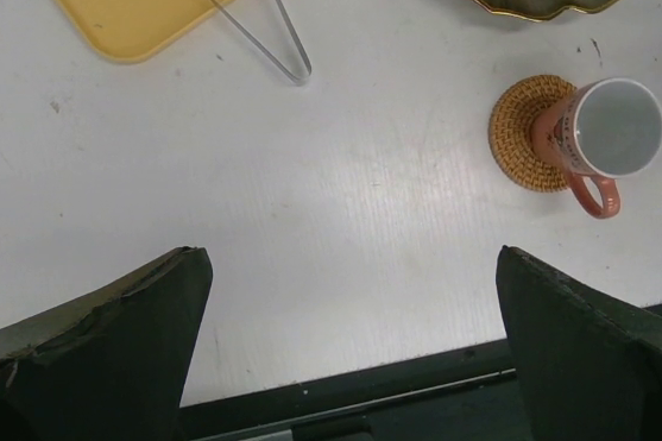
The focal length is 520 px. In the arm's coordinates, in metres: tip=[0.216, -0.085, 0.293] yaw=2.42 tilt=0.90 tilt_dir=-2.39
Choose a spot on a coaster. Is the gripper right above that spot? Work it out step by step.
Coaster: at (535, 93)
Spot straight below the gripper: (316, 223)
Gap right in the picture ≈ 0.184 m
Gap up in the picture ≈ 0.109 m
Picture right, in the arm's axes = (cos(yaw), sin(yaw)) = (cos(2.42), sin(2.42)) = (-0.751, 0.661)
Picture up, in the arm's axes = (-sin(yaw), cos(yaw)) = (-0.661, -0.751)
Move = gap right · picture right + gap up · picture up = 0.184 · (-0.751, 0.661) + 0.109 · (-0.661, -0.751) = (-0.210, 0.040) m
New position = tip + move = (0.216, -0.085) + (-0.210, 0.040) = (0.006, -0.045) m
Length of the move = √((-0.210)² + 0.040²) = 0.214 m
Lined up (within 0.02 m)? 0.214 ≥ 0.02, so no
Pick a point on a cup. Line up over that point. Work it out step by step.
Cup: at (598, 132)
Spot straight below the gripper: (316, 223)
Gap right in the picture ≈ 0.208 m
Gap up in the picture ≈ 0.069 m
Picture right, in the arm's axes = (cos(yaw), sin(yaw)) = (cos(2.42), sin(2.42)) = (-0.751, 0.661)
Picture up, in the arm's axes = (-sin(yaw), cos(yaw)) = (-0.661, -0.751)
Move = gap right · picture right + gap up · picture up = 0.208 · (-0.751, 0.661) + 0.069 · (-0.661, -0.751) = (-0.202, 0.086) m
New position = tip + move = (0.216, -0.085) + (-0.202, 0.086) = (0.014, 0.001) m
Length of the move = √((-0.202)² + 0.086²) = 0.220 m
Lined up already (within 0.02 m)? 0.220 ≥ 0.02, so no
